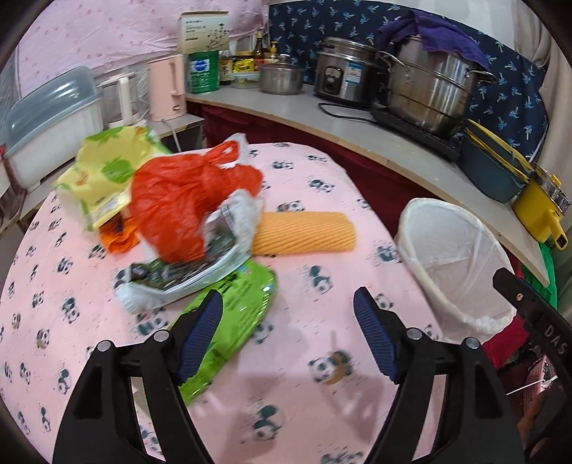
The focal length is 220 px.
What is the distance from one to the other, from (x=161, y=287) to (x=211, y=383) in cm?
9.0

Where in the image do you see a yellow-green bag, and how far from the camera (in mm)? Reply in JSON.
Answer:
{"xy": [104, 171], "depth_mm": 179}

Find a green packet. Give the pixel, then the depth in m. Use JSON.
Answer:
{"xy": [236, 311], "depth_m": 0.173}

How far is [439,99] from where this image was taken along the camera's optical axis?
395mm

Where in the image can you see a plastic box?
[50, 121]

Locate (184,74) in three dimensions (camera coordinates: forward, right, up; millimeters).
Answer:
(536, -342, 527)

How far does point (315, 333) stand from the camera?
179mm

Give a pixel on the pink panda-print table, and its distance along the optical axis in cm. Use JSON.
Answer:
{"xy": [304, 357], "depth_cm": 16.3}

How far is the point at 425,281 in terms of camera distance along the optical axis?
20.8 centimetres

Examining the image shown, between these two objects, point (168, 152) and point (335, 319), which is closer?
point (335, 319)

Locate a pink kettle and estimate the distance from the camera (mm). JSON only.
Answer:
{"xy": [166, 89], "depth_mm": 563}

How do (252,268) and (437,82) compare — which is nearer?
(252,268)

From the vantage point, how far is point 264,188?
32.2 centimetres

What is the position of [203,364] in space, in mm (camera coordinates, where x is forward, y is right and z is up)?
(136, -63, -101)

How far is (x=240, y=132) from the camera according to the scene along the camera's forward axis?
67.5cm

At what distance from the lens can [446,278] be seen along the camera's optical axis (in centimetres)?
38.2

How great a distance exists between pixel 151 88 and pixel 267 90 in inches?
17.48

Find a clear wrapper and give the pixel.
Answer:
[186, 275]

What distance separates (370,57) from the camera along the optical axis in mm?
547

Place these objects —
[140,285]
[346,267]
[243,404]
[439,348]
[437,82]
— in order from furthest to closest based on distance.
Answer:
[437,82]
[346,267]
[140,285]
[243,404]
[439,348]

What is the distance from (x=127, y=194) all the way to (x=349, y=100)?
74.7cm

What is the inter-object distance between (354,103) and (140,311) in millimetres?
836

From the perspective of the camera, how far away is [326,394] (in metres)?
0.140
